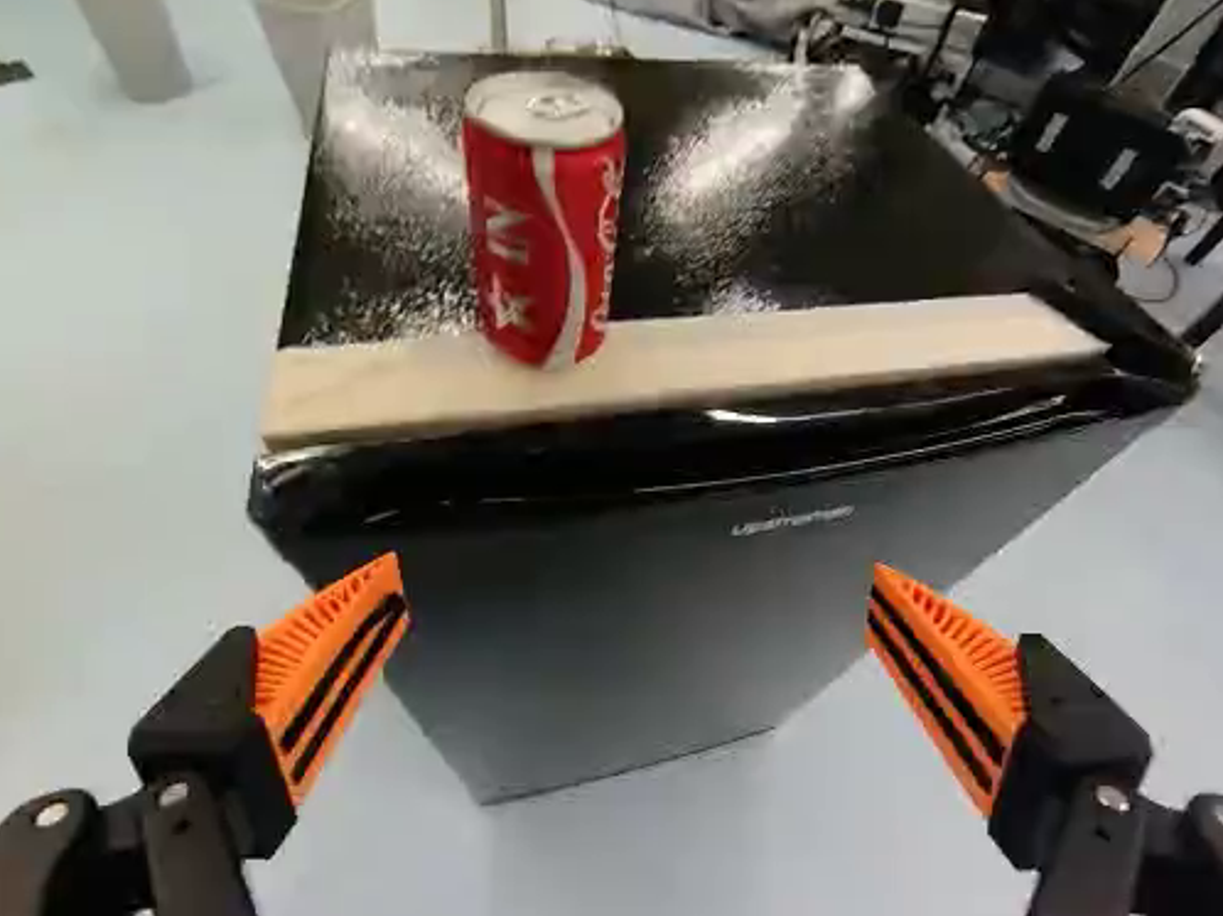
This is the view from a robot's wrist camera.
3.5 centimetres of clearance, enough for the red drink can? No.
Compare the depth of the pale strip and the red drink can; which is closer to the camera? The red drink can.
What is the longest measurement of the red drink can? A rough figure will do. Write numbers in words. Eleven centimetres.
